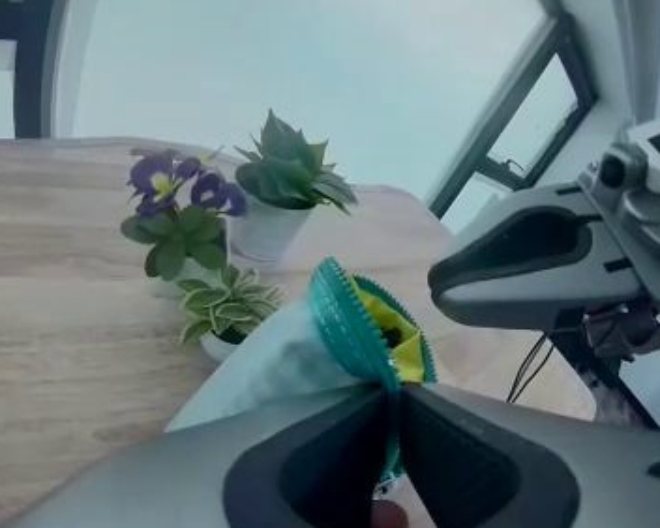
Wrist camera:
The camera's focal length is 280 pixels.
Is it the case that the surface at (295, 418) lies farther from the camera than the surface at (197, 126)? True or false?
Answer: False
How much distance separates the camera from the surface at (606, 57)? (in mm)
Answer: 790 millimeters
Need depth of the surface at (390, 105) from the camera. (in mm)
Answer: 982 millimeters
Measure the straight-line distance from the surface at (295, 418) to the surface at (171, 208). (in mm)
Answer: 193 millimeters
Work out how far the surface at (218, 261) is from the surface at (197, 126). (in mm)
Answer: 760 millimeters
Could you figure out which of the surface at (218, 261) and the surface at (171, 208) is farther away?
Answer: The surface at (218, 261)
Depth estimate for the surface at (164, 249), please. (in mm)
Answer: 208 millimeters
Length of the straight line joining the surface at (606, 57) and the surface at (390, 105)? (in mm)
Answer: 1241 millimeters
